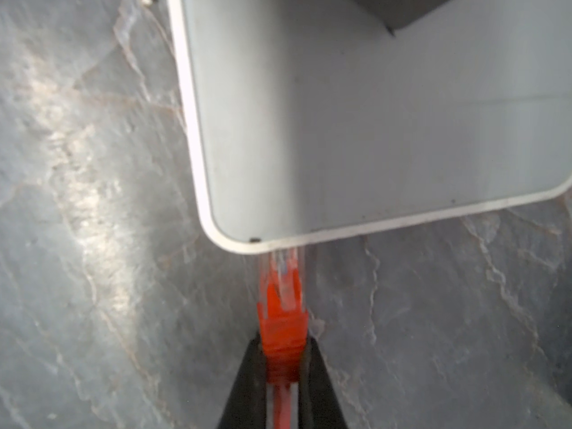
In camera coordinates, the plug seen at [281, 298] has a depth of 8.4 centimetres.
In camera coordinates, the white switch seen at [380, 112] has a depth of 6.7 centimetres.
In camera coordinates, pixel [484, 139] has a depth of 7.5 centimetres.
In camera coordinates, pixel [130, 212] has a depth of 8.1 centimetres.
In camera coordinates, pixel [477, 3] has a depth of 6.5 centimetres.
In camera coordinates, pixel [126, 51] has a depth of 6.9 centimetres.
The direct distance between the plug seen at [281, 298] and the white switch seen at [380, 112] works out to 5.1 centimetres.
